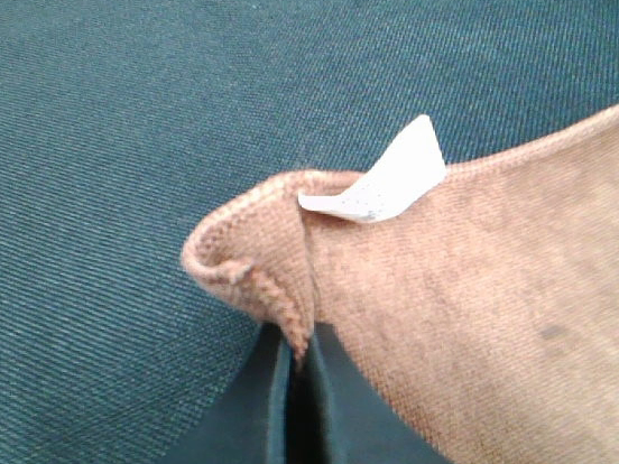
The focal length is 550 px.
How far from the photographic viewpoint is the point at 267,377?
0.09 metres

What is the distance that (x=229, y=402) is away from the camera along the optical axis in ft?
0.28

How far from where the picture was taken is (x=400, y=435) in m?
0.08

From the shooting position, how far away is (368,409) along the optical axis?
0.08 meters

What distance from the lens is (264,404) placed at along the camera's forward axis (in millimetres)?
84

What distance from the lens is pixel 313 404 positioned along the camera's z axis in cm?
9.4

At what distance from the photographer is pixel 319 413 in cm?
8.8

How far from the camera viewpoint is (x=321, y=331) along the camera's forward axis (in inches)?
4.39
